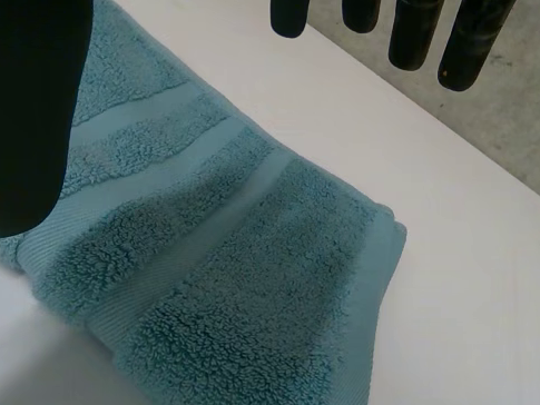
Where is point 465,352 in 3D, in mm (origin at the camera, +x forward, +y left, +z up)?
(268, -119, -91)

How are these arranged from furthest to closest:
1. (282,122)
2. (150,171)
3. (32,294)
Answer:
(282,122), (150,171), (32,294)

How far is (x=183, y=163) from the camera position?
23.8 centimetres

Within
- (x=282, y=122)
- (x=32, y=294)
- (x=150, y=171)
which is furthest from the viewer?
(x=282, y=122)

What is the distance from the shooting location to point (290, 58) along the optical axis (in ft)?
1.587

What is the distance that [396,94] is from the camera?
61.0 centimetres

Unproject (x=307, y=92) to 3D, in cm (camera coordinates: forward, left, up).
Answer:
(43.7, -3.8, 11.0)

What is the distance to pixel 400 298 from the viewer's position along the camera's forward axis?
0.895ft

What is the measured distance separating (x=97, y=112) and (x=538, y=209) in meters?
0.542

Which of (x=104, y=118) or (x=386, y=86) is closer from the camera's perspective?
(x=104, y=118)

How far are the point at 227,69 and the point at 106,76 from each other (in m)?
0.159

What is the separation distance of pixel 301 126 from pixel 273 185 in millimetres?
131

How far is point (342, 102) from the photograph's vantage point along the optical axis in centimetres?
47.0

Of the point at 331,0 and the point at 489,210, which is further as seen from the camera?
the point at 331,0

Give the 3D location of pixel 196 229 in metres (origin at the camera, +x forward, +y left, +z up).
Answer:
(0.209, 0.035, -0.013)

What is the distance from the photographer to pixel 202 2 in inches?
18.88

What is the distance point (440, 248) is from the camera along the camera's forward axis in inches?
13.42

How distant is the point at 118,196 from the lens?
0.644 feet

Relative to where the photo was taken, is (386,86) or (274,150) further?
(386,86)

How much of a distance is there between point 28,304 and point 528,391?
0.283m

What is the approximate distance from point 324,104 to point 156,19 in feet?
0.585

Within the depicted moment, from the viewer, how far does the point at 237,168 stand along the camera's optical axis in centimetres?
25.7

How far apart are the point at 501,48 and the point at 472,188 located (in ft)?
0.683
